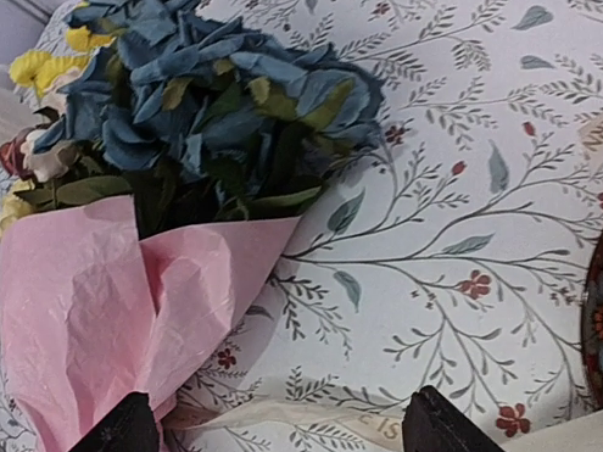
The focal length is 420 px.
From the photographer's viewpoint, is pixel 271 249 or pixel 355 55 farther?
pixel 355 55

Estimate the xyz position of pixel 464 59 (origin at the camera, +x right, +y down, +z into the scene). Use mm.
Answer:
(110, -108, 245)

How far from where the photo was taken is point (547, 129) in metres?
0.21

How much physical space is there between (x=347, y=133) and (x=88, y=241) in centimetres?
15.9

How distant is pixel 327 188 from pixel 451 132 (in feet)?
0.28

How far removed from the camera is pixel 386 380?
0.21m

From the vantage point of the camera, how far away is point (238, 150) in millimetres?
218

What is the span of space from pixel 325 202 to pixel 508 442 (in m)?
0.18

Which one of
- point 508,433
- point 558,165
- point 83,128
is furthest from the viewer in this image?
point 83,128

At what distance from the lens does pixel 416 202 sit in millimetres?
236

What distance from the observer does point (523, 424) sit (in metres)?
0.18

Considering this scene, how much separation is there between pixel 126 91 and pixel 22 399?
220mm

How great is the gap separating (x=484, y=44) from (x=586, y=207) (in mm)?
126

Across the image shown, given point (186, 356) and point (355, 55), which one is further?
point (355, 55)

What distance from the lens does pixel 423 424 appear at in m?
0.09

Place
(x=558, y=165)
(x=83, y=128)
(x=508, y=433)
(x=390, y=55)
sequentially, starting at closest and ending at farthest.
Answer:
(x=508, y=433)
(x=558, y=165)
(x=83, y=128)
(x=390, y=55)

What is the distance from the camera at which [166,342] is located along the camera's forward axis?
216 millimetres

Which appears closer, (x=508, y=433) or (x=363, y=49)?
(x=508, y=433)

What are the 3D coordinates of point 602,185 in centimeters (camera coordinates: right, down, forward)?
(16.7, -1.9, 18.7)

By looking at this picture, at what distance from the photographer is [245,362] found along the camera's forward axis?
257 mm

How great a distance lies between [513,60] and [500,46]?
14 mm

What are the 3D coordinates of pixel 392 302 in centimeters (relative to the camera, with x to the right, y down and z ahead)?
(5.1, 4.3, 22.7)

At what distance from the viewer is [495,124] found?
226mm
